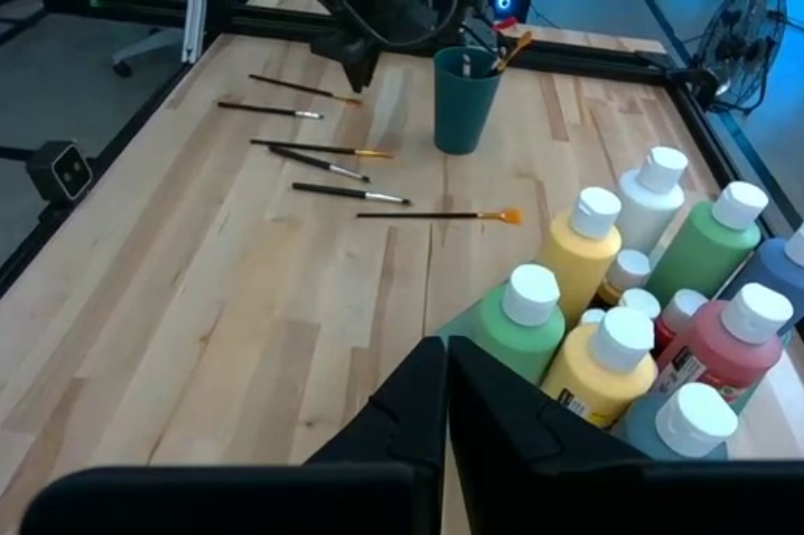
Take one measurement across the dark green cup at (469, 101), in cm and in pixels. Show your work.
Real size ≈ 6.4 cm
Opposite edges: (436, 101), (492, 101)
Size in the image = 492 - 436 = 56 px
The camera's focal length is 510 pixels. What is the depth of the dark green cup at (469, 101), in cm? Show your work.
Distance from the camera = focal length * real size / size in the image = 510 * 6.4 / 56 = 58.3 cm
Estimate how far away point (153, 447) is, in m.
0.35
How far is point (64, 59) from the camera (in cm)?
231.3
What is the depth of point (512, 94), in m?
0.74
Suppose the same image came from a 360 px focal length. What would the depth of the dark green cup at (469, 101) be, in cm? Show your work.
Distance from the camera = focal length * real size / size in the image = 360 * 6.4 / 56 = 41.1 cm
